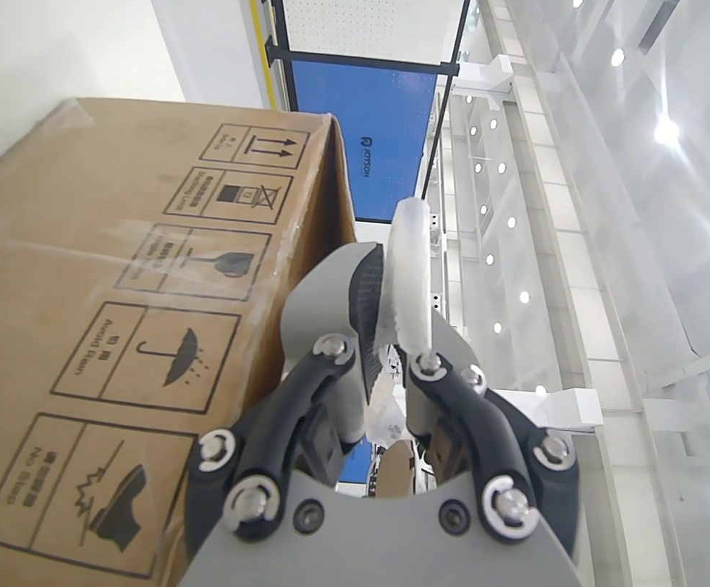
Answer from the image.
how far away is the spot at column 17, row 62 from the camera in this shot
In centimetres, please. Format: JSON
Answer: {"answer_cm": 17.2}
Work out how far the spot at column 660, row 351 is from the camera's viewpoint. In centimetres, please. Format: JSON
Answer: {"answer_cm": 685.3}
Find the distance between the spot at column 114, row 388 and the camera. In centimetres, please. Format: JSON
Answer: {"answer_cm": 10.6}
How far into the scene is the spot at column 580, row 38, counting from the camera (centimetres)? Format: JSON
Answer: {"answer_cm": 839.0}
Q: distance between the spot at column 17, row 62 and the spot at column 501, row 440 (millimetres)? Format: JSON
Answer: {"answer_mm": 275}
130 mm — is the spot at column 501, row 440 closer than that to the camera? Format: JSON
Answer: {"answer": true}
